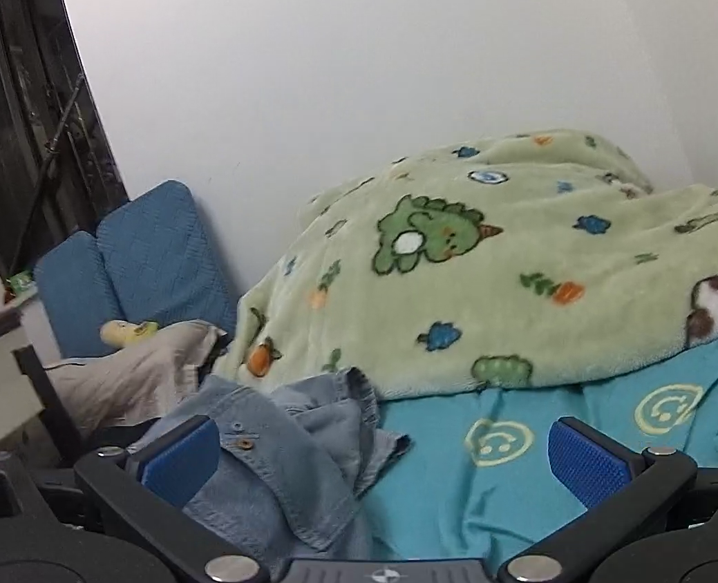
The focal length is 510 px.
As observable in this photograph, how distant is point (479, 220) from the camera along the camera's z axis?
72.8 cm

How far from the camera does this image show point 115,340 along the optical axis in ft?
4.219

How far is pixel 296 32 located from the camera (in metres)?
1.165

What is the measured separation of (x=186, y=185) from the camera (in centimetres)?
134.2

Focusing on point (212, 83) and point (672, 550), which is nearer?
point (672, 550)

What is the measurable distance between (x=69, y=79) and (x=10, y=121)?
1.120 ft

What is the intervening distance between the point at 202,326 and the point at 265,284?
0.334 m

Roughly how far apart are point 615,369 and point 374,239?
414 millimetres

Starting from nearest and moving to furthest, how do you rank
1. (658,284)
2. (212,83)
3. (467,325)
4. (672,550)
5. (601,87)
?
(672,550) → (658,284) → (467,325) → (601,87) → (212,83)

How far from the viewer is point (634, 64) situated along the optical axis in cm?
100.7

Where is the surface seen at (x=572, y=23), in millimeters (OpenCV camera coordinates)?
(490, -631, 1016)

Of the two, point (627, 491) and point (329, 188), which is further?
point (329, 188)

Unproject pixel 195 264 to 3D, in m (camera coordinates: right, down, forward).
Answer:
(-0.430, -0.070, 1.313)

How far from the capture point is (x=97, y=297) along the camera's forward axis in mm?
1351

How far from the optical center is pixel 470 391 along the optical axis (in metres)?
0.575

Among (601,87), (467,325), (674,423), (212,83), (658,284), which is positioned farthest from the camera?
(212,83)

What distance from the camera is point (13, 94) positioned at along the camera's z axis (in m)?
1.517

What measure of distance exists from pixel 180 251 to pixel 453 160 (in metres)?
0.752

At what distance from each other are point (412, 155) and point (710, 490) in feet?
3.582

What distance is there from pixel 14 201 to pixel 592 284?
194.4cm

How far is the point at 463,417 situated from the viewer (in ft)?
1.748

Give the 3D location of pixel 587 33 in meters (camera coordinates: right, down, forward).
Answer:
(0.524, -0.609, 1.014)

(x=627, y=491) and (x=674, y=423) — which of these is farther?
(x=674, y=423)
